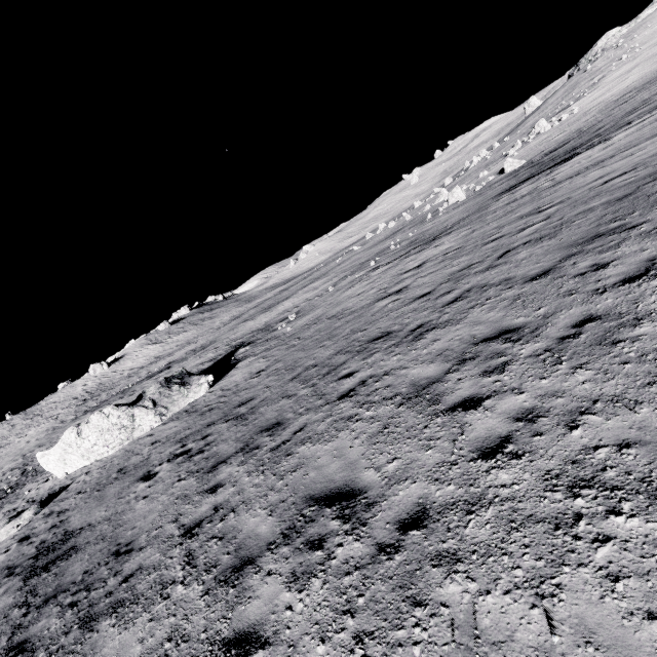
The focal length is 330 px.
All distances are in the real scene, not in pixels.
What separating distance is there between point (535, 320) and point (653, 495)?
3762 mm

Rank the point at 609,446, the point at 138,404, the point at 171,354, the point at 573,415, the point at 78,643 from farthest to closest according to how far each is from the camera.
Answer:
the point at 171,354 > the point at 138,404 > the point at 78,643 > the point at 573,415 > the point at 609,446

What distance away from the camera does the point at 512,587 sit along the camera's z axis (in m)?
2.74

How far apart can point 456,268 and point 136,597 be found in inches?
484

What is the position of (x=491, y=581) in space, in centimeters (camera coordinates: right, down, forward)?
(142, 221, 287)

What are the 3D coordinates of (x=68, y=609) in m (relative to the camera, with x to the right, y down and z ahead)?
(-5.03, 5.43, 6.36)

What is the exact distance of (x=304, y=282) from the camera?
5025 centimetres

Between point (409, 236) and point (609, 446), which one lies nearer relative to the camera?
point (609, 446)

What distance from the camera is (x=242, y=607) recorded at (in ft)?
13.4

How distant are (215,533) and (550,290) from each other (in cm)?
794

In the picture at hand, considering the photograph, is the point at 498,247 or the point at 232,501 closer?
the point at 232,501

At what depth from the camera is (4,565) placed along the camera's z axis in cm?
1044

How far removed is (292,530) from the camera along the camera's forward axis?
190 inches

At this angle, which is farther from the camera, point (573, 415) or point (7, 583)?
point (7, 583)

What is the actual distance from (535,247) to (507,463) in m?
7.72

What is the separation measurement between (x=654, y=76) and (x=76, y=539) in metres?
51.1

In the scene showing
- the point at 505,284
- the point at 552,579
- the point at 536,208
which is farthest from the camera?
the point at 536,208

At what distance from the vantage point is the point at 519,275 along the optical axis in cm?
819

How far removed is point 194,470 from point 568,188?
1710cm

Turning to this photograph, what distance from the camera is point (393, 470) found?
4.70 m

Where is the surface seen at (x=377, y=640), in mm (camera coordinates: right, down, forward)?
(441, 2818, 2971)

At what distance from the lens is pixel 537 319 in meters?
6.01

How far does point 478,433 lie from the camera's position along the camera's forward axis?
14.5 feet
